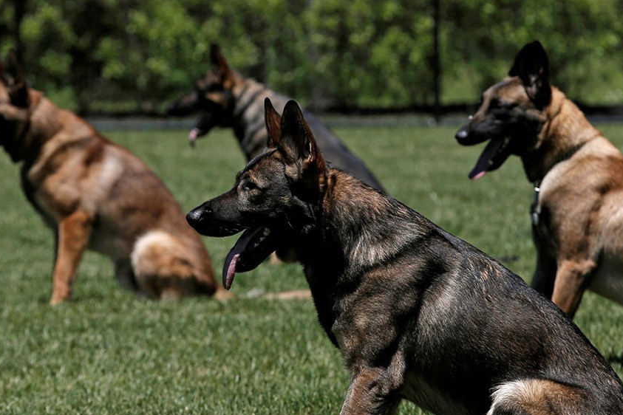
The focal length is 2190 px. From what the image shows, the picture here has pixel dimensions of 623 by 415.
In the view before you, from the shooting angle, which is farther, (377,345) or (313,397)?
(313,397)

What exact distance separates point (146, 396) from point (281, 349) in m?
2.06

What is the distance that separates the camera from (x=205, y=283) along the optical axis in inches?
662

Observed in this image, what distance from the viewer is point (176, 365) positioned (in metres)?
12.7

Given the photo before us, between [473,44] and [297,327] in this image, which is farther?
[473,44]

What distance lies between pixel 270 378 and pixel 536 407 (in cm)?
484

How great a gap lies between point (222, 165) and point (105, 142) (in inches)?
616

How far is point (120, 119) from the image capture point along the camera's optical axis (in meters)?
47.6

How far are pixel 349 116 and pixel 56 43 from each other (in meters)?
7.02

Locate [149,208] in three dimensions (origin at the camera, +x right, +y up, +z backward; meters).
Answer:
(-1.25, -0.01, -16.98)

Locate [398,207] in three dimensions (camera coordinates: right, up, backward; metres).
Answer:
(0.33, 0.00, -8.30)

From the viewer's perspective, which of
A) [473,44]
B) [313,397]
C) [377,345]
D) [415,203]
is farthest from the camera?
[473,44]

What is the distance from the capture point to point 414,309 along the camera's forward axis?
7.85 m

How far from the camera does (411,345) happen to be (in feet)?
25.7

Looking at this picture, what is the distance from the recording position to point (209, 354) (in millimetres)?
13225

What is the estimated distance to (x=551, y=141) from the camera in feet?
40.7

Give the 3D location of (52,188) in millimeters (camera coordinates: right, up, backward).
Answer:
(-1985, 144, -16811)

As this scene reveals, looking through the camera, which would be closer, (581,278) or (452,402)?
(452,402)

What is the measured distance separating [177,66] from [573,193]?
3568 centimetres

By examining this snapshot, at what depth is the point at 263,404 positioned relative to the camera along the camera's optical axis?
439 inches

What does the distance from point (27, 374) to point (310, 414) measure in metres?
2.38

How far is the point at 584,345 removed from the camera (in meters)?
7.88

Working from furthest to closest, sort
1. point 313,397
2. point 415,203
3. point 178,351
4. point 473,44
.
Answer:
point 473,44 → point 415,203 → point 178,351 → point 313,397
